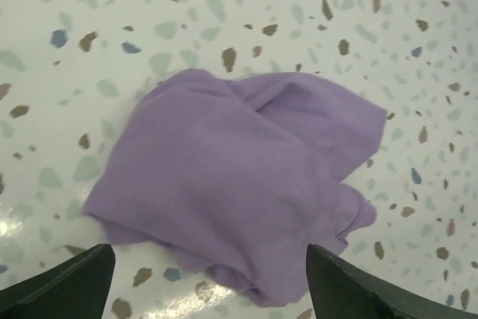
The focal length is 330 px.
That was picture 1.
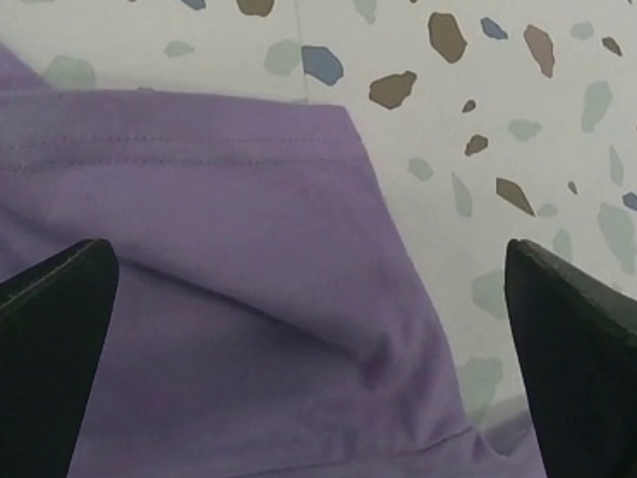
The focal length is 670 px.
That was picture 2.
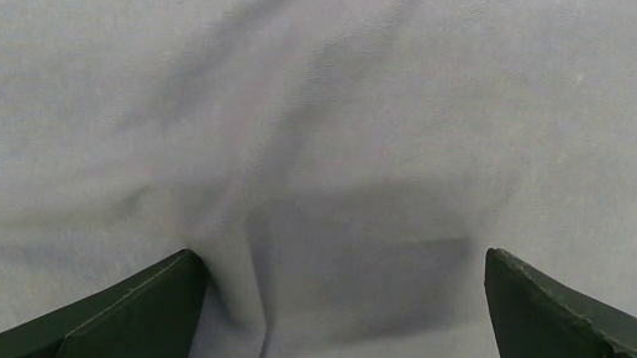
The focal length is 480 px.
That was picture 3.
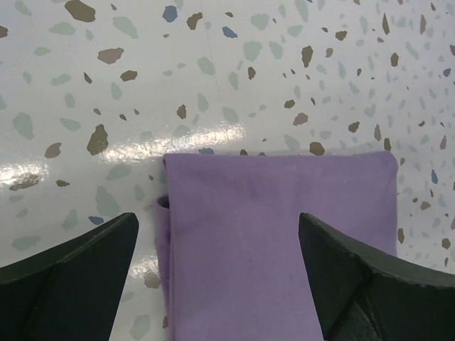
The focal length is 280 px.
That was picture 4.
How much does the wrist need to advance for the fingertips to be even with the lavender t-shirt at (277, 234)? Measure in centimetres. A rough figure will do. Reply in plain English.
Roughly 5 centimeters ahead of the tips.
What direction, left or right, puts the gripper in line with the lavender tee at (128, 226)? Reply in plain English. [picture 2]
I'm going with left.
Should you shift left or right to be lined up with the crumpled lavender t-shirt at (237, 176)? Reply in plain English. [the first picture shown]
Hmm, right.
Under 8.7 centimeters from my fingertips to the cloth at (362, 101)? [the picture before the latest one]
yes
